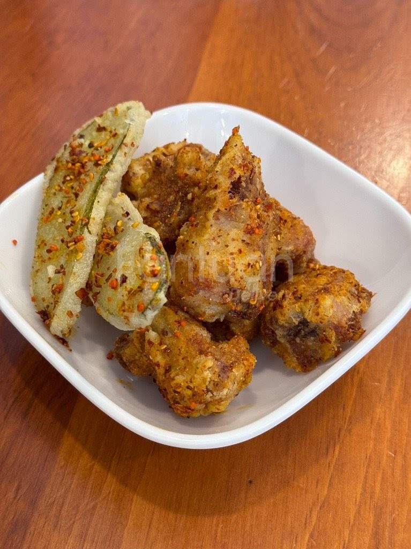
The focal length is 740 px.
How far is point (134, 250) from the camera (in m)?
0.27
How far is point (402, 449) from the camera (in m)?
0.31
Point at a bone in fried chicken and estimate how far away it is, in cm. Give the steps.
Pixel: (224, 242)
Edges: (213, 320), (237, 130)
Size in the image = sqrt((237 - 213)^2 + (320 - 130)^2) = 192 px
Physical size ≈ 7.6 cm
Distance = focal length * physical size / size in the image = 740 * 7.6 / 192 = 29.3 cm
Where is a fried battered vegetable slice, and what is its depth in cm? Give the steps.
Pixel: (79, 209)
Edges: (43, 318), (120, 104)
Size in the image = sqrt((120 - 43)^2 + (318 - 104)^2) = 227 px
Physical size ≈ 9.3 cm
Distance = focal length * physical size / size in the image = 740 * 9.3 / 227 = 30.3 cm
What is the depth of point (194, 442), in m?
0.27
